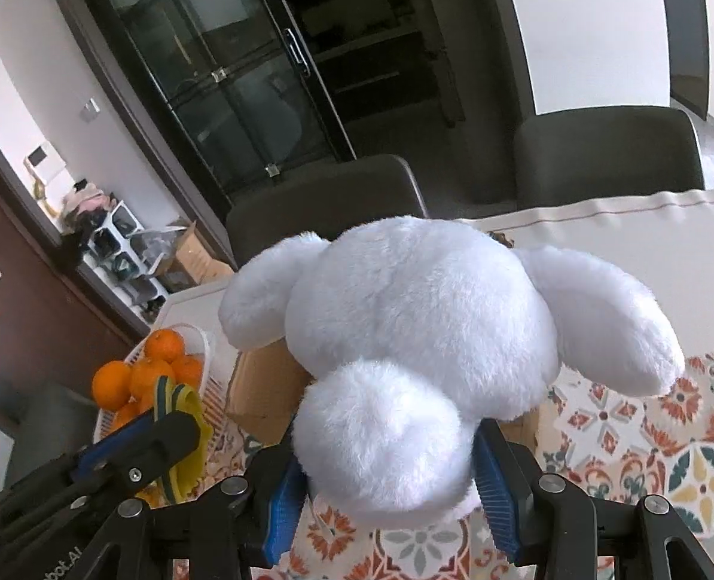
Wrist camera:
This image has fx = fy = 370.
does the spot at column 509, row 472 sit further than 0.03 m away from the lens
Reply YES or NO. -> YES
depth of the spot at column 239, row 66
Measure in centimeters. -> 120.6 cm
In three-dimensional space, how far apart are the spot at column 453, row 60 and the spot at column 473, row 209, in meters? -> 0.725 m
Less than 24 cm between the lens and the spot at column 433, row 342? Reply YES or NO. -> YES
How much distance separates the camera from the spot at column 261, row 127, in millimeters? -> 1407 mm
